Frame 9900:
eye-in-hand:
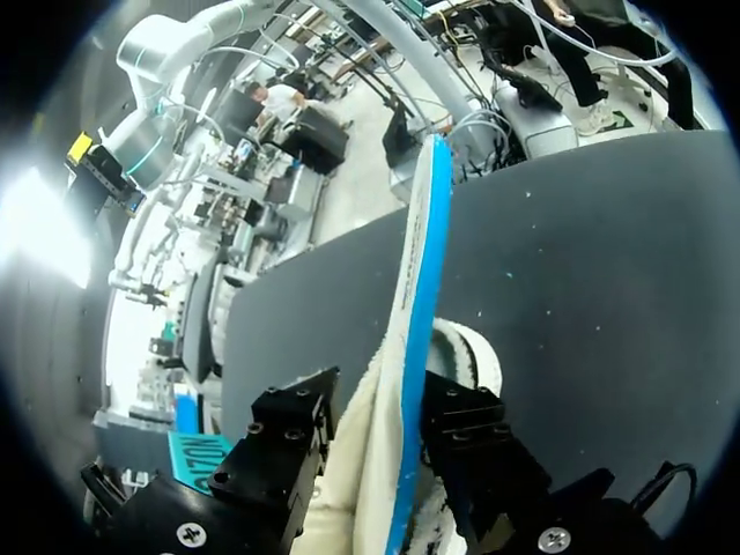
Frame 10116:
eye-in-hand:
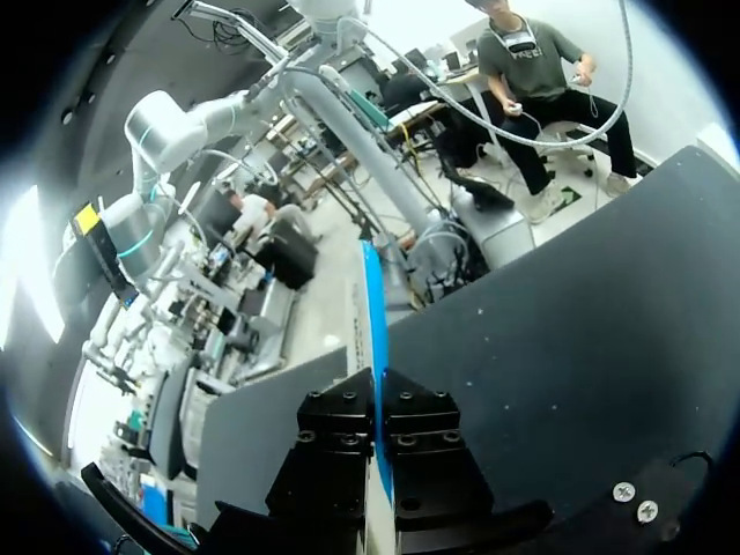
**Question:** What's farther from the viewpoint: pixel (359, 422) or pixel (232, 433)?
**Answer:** pixel (232, 433)

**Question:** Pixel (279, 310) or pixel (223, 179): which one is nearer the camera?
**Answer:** pixel (279, 310)

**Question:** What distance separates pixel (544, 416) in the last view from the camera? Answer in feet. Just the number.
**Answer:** 0.4

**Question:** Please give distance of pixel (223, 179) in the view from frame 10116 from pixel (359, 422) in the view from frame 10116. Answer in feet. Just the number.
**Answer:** 15.7

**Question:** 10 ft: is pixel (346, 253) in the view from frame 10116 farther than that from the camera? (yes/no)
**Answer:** no

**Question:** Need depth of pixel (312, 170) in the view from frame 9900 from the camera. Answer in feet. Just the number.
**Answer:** 6.4

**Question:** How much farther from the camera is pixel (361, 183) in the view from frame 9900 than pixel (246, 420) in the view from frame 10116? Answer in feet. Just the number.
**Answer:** 4.4

